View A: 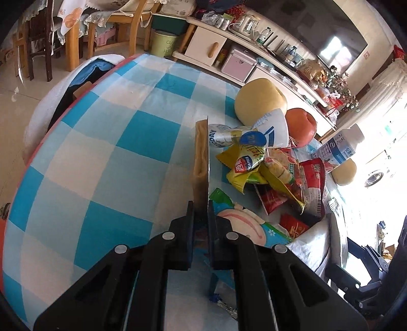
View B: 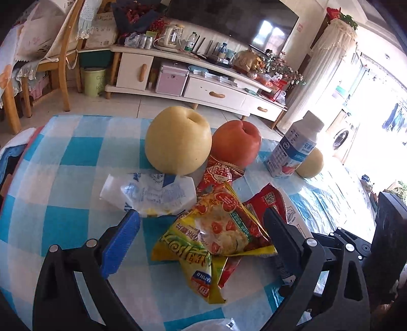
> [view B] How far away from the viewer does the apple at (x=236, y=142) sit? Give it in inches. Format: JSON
{"result_in": 8.0}
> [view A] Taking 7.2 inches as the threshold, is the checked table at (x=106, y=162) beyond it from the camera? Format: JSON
{"result": false}
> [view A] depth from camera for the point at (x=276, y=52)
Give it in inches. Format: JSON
{"result_in": 41.1}
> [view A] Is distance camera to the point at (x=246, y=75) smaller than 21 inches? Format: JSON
{"result": false}
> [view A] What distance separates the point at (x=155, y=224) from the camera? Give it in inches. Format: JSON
{"result_in": 4.5}
